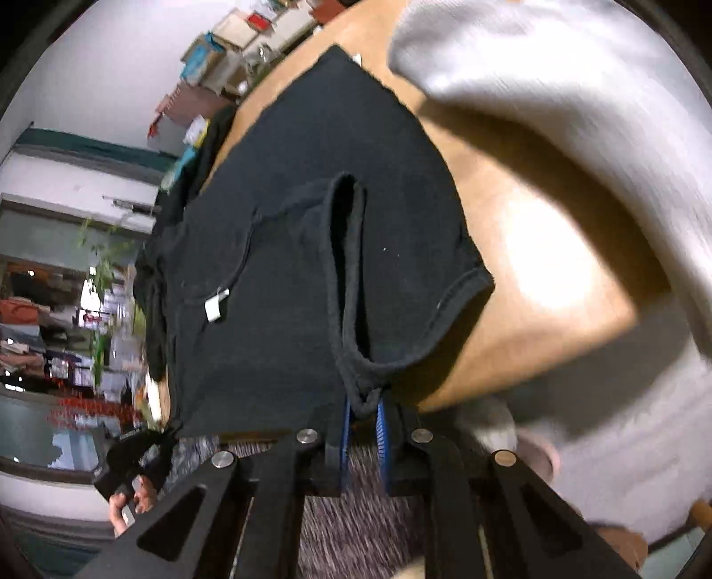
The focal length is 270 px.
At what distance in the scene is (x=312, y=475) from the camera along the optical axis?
6.7 cm

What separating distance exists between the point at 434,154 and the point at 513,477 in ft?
0.536

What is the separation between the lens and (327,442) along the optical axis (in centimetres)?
8.0

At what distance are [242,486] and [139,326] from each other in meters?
0.743

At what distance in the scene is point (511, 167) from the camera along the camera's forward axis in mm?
117

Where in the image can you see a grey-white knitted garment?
[578, 147]

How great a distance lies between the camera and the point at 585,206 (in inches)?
3.59

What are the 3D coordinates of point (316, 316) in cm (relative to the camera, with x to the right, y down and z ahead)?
(-2.8, 0.5, 17.8)

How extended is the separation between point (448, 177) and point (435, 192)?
14mm

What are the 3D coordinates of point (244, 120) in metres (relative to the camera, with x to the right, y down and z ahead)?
(-0.231, -0.379, 0.424)

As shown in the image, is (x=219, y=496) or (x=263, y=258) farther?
(x=263, y=258)

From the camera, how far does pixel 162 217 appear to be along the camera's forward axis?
0.496m

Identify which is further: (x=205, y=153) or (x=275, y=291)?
(x=205, y=153)

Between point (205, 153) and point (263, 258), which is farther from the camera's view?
point (205, 153)

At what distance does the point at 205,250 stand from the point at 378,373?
0.987ft

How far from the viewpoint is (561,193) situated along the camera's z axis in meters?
0.100

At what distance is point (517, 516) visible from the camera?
0.142ft

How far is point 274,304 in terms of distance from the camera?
20.9 centimetres
